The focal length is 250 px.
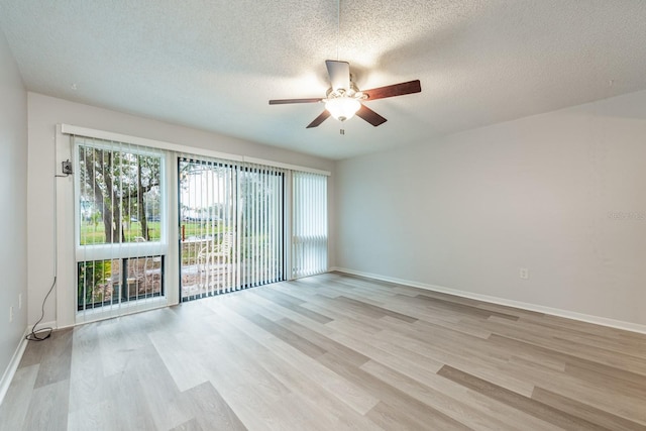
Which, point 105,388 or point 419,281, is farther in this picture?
point 419,281

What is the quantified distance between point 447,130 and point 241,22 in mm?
3158

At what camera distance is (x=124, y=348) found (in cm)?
226

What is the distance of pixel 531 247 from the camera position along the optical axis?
10.5 ft

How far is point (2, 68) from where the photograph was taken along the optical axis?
1.74 metres

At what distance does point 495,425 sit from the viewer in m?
1.42

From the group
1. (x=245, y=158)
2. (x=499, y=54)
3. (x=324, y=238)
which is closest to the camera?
(x=499, y=54)

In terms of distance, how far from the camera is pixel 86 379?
183 centimetres

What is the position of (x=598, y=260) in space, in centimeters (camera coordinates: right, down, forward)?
(311, 51, 280)

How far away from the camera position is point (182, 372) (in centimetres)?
191

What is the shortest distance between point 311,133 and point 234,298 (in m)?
2.72

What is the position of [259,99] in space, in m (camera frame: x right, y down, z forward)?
(-0.69, -1.27, 2.71)

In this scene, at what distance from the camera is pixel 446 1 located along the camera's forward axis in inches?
59.4

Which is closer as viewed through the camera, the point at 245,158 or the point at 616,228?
the point at 616,228

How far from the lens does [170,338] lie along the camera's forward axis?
8.01ft

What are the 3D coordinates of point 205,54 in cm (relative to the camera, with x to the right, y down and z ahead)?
(-94, -129, 199)

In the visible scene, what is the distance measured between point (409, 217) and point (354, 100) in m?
2.81

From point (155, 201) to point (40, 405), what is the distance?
7.25ft

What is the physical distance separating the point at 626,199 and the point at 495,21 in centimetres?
260

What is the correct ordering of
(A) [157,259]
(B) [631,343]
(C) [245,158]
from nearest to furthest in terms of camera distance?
(B) [631,343]
(A) [157,259]
(C) [245,158]

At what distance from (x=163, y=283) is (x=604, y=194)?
5.47m

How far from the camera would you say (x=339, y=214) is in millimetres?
5570

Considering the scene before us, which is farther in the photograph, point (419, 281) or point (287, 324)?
point (419, 281)
